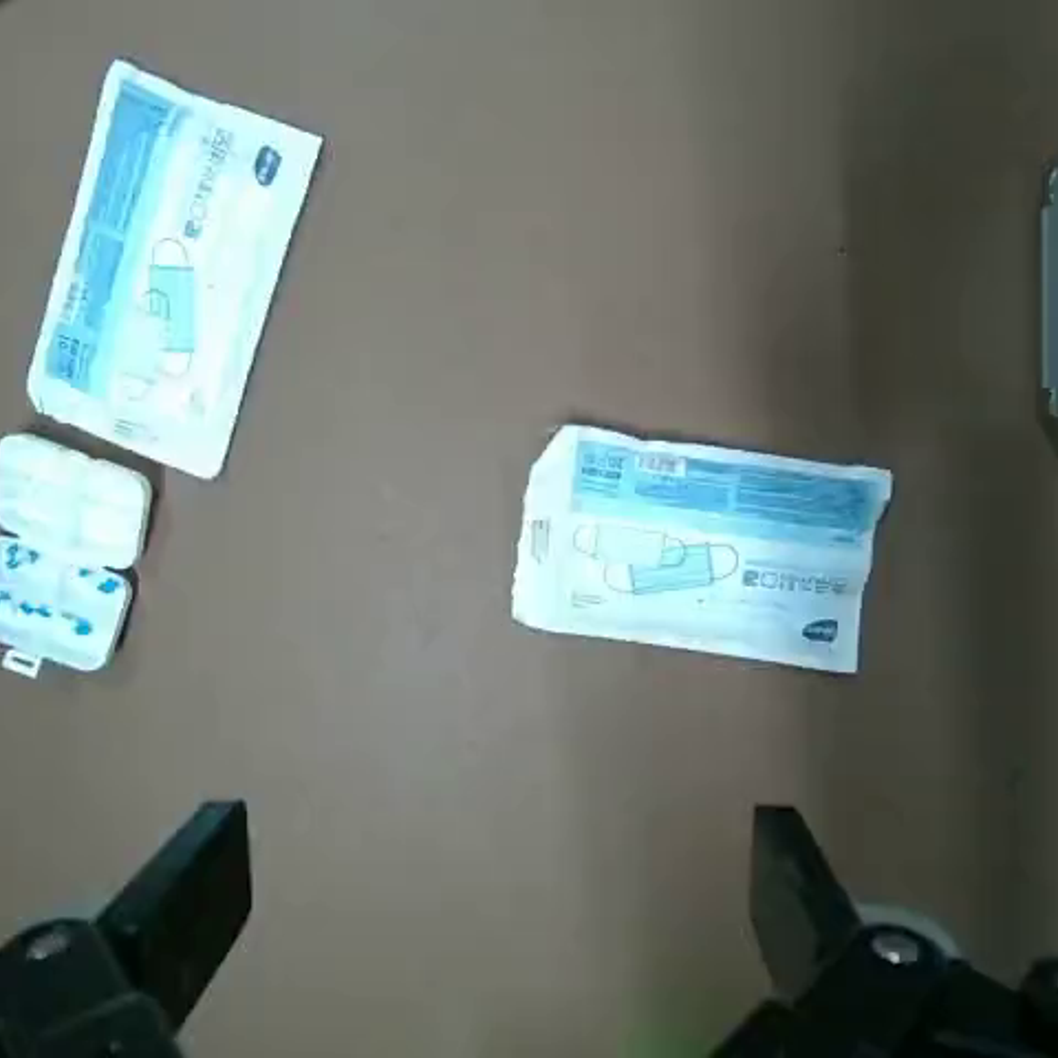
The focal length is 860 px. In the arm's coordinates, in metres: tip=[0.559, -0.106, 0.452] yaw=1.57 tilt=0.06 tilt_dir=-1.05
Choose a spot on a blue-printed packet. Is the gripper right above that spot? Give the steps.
Blue-printed packet: at (710, 549)
Spot straight below the gripper: (579, 517)
Gap right in the picture ≈ 0.089 m
Gap up in the picture ≈ -0.023 m
Picture right, in the arm's axes = (cos(yaw), sin(yaw)) = (cos(1.57), sin(1.57)) = (0.001, 1.000)
Picture up, in the arm's axes = (-sin(yaw), cos(yaw)) = (-1.000, 0.001)
Move = gap right × picture right + gap up × picture up = 0.089 × (0.001, 1.000) + (-0.023) × (-1.000, 0.001) = (0.023, 0.089) m
New position = tip + move = (0.559, -0.106) + (0.023, 0.089) = (0.582, -0.017) m
Distance to move = √(0.023² + 0.089²) = 0.092 m
Lined up (within 0.02 m)? 0.092 ≥ 0.02, so no
